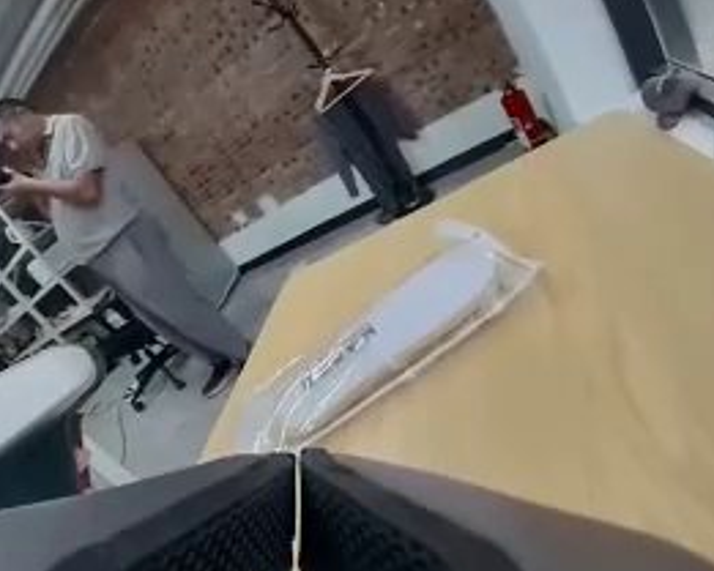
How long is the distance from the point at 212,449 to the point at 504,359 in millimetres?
361

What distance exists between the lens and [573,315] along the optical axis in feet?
1.097

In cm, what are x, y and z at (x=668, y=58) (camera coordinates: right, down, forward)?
(108.8, -74.0, 115.0)

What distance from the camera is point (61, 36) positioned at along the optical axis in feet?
8.090

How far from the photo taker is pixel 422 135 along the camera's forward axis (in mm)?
2620

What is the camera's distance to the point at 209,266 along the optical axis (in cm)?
325.7

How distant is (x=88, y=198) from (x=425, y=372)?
1.603 metres

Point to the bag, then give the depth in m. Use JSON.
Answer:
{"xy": [387, 342], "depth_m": 0.404}

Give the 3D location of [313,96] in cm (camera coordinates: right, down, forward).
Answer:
(-27.6, -127.5, 262.0)

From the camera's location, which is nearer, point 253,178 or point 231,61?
point 231,61

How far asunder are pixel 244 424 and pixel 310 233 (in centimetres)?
284.9

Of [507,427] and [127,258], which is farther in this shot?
[127,258]

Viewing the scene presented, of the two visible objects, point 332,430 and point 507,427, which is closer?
point 507,427

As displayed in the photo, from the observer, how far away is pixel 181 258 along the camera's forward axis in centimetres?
300.3

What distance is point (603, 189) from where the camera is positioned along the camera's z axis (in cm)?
42.8

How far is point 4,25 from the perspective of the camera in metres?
2.238

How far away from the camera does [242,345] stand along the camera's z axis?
1.999 metres

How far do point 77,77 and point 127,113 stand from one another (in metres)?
0.569
